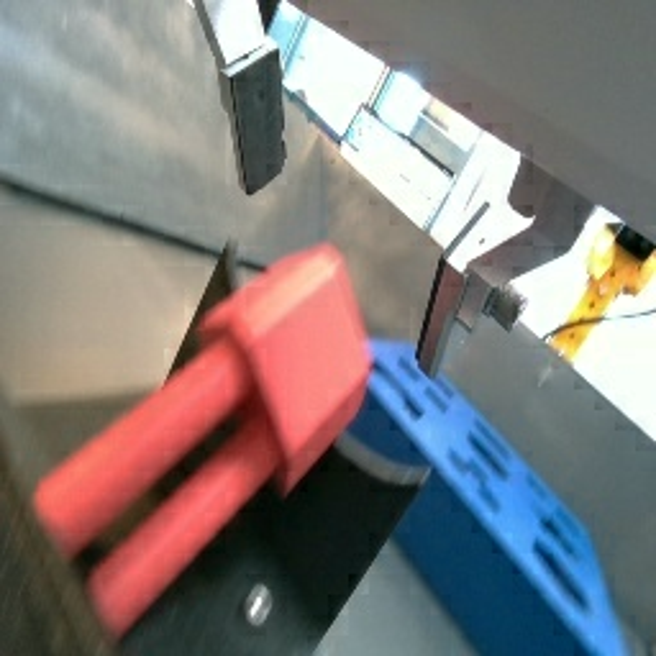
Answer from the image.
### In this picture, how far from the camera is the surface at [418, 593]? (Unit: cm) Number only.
24.1

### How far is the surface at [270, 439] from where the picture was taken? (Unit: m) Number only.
0.131

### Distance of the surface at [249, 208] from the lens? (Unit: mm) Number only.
474

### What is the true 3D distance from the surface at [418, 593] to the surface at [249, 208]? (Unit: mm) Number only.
355

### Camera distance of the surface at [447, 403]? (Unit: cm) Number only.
38.5

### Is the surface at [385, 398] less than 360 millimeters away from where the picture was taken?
Yes

